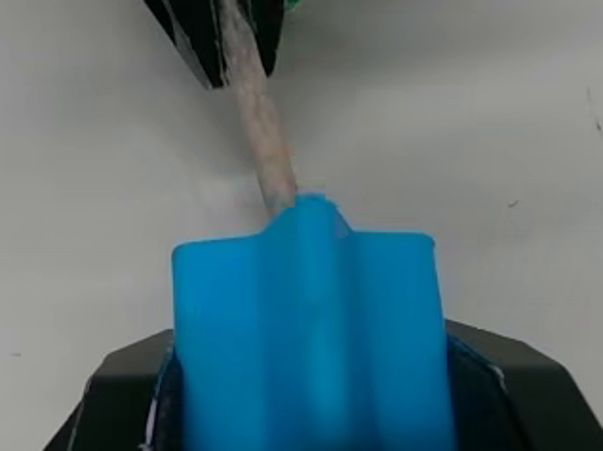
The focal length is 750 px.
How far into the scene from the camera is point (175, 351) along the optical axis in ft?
0.271

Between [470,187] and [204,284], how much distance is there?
1.98 inches

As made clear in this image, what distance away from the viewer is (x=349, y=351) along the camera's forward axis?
0.249 feet

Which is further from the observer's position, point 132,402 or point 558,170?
point 558,170

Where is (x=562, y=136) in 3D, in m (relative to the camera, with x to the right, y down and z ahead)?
(0.041, -0.014, 0.124)

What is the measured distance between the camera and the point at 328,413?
7.2 centimetres

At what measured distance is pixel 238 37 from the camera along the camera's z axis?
0.104 m

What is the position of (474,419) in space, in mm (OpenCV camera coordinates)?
(18, 20, 77)

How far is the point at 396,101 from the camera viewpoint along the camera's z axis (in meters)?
0.124

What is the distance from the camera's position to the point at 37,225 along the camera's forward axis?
0.111 m

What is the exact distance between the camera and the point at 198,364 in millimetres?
81

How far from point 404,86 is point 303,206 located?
0.168ft

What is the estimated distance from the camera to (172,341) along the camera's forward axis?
3.42 inches

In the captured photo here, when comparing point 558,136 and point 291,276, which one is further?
point 558,136

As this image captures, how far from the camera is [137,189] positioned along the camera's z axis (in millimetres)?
116

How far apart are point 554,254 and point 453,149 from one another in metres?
0.022

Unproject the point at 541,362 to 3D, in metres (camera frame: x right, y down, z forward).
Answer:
(0.025, 0.014, 0.079)

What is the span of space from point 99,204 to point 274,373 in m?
0.049

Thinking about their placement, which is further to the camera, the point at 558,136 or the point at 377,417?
the point at 558,136

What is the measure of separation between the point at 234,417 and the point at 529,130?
0.072 meters
